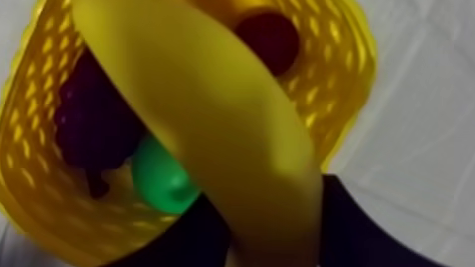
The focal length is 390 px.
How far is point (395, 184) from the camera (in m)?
0.376
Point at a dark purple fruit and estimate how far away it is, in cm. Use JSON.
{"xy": [91, 122], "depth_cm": 21.6}
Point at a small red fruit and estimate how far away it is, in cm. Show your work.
Pixel: (268, 38)
Edges: (252, 15), (294, 60)
Span in pixels = √((294 - 252)² + (60 - 15)²) = 62 px
Real span ≈ 4.2 cm
Depth = focal length × real span / span in pixels = 390 × 4.2 / 62 = 26.4 cm
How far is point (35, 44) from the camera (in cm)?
15.9
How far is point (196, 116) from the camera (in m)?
0.089
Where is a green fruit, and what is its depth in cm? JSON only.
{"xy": [163, 178], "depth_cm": 23.6}
